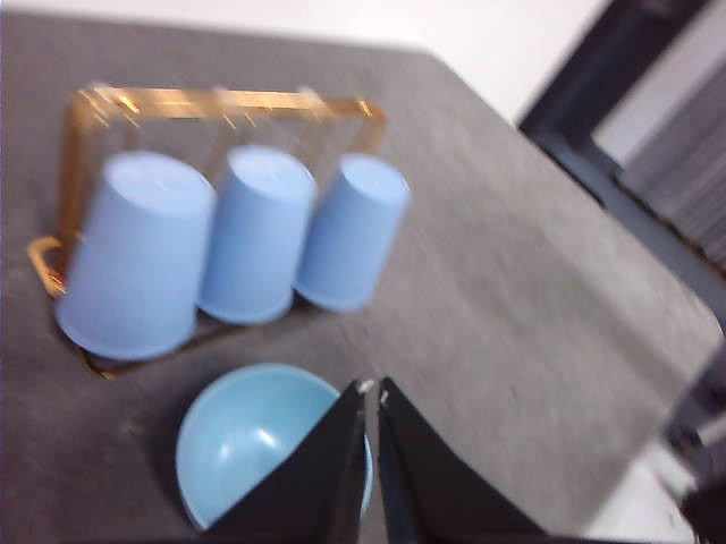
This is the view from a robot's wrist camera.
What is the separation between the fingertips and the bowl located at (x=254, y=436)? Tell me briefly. The bowl located at (x=254, y=436) lies roughly 0.263 metres from the fingertips.
